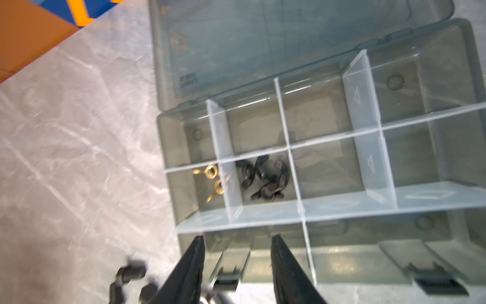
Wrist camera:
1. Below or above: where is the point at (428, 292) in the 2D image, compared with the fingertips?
below
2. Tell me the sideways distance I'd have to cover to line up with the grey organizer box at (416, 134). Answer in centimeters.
right by 18.5
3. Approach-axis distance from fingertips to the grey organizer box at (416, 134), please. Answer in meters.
0.105
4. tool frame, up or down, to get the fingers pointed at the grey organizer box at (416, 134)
up
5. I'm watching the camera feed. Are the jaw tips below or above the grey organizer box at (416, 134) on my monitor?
below
